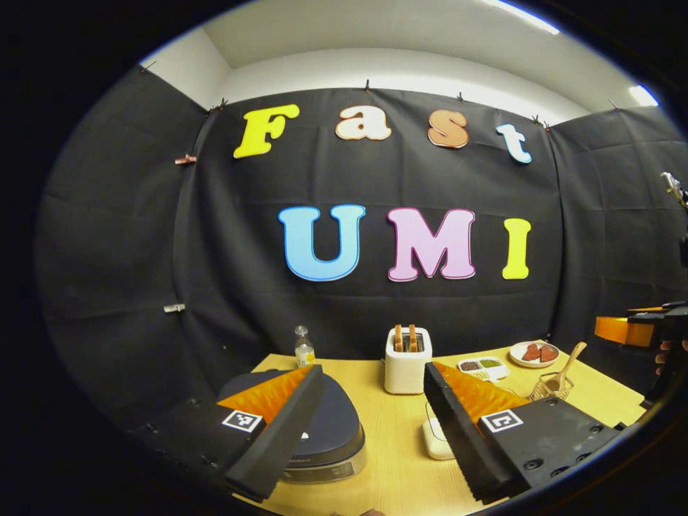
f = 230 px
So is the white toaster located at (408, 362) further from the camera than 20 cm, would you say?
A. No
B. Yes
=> B. Yes
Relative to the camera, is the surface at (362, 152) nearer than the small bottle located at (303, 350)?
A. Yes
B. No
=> B. No
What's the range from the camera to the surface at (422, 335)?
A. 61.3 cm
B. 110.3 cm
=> A. 61.3 cm
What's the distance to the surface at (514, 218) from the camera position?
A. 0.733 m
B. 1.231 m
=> A. 0.733 m
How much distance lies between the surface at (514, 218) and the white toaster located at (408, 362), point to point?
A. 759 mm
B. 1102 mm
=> A. 759 mm
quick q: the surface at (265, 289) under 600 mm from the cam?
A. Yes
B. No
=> B. No
